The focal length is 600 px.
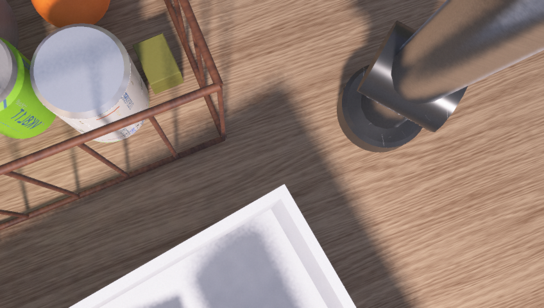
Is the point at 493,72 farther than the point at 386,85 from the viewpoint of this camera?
No

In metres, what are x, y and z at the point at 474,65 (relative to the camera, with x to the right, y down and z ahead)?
(0.099, -0.043, 0.292)

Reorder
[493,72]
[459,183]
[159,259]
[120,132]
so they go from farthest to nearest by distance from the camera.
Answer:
[459,183], [120,132], [159,259], [493,72]

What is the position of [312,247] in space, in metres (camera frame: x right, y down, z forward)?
(0.028, 0.066, 0.424)

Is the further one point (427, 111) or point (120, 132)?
point (120, 132)

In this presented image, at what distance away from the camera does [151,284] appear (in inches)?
20.73

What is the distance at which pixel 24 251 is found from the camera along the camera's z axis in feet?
1.729

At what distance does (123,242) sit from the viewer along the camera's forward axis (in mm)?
533

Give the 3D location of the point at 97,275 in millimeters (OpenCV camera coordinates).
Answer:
(-154, 107, 528)

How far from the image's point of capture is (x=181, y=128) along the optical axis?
55.3 centimetres

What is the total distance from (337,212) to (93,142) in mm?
232

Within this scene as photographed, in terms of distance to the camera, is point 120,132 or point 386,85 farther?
point 120,132

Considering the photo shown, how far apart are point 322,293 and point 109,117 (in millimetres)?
229

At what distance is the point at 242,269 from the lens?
0.533 m

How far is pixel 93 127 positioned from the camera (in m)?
0.474

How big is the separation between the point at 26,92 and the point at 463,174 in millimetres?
389

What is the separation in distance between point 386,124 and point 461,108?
0.342 feet

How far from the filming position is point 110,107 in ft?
1.457

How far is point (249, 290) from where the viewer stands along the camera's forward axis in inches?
20.91

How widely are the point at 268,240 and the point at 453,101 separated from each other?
211mm

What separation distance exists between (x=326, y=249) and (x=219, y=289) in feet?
0.335

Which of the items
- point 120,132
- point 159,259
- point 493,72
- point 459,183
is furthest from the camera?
point 459,183

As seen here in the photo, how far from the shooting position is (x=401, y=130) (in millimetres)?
529
